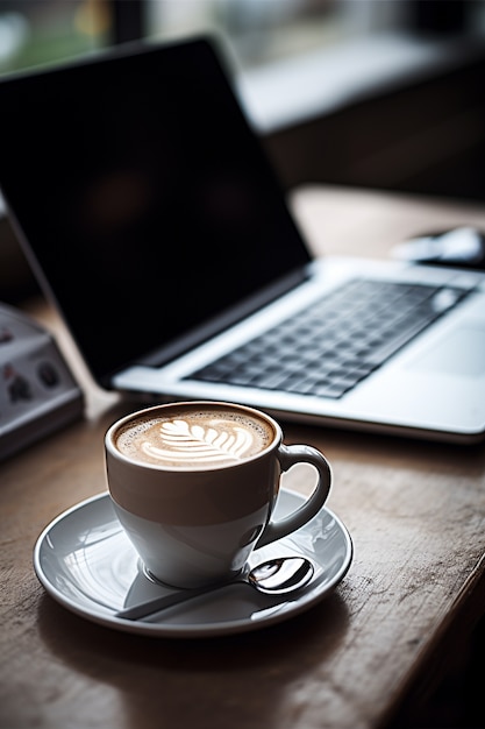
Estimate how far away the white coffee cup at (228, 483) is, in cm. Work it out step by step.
Edge pixels: (107, 485), (331, 485)
Actual size across the line of sight ≈ 12.2 cm
Size in the image = 331 − 107 = 224 px
Focal length ≈ 950 px
Depth = focal length × actual size / size in the image = 950 × 12.2 / 224 = 51.7 cm
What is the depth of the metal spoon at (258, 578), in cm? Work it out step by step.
Edge pixels: (117, 613), (313, 574)
Actual size across the line of sight ≈ 11.1 cm
Size in the image = √((313 − 117)² + (613 − 574)²) = 200 px
Depth = focal length × actual size / size in the image = 950 × 11.1 / 200 = 52.7 cm
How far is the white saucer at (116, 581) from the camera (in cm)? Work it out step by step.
Edge pixels: (33, 555), (346, 575)
Actual size across the line of sight ≈ 17.8 cm
Size in the image = √((346 − 33)² + (575 − 555)²) = 314 px
Depth = focal length × actual size / size in the image = 950 × 17.8 / 314 = 53.9 cm
